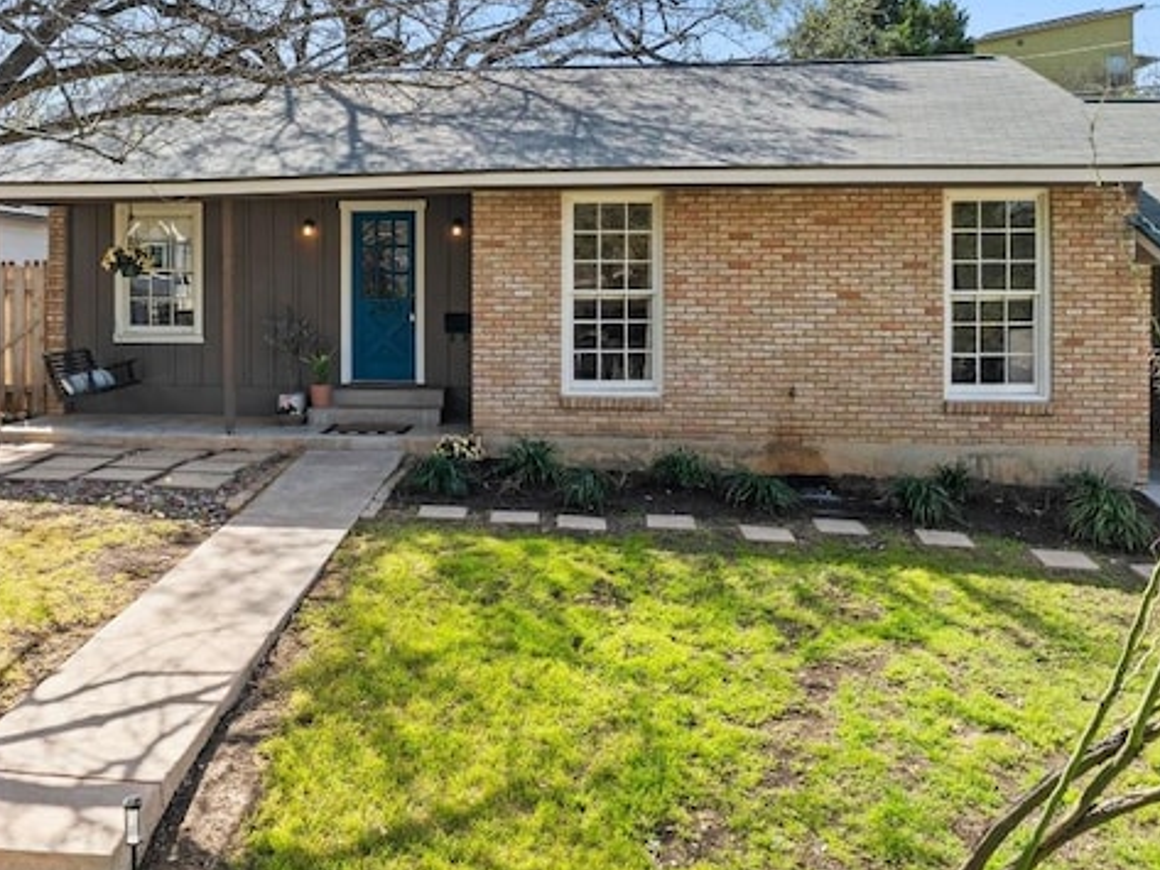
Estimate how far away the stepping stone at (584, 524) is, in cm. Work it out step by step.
Endpoints: (555, 522), (607, 525)
True size ≈ 38.6 cm
Size in the image = √((607 − 555)² + (525 − 522)²) = 52 px
Focal length ≈ 1000 px
Distance = focal length × true size ÷ size in the image = 1000 × 38.6 ÷ 52 = 742.3 cm
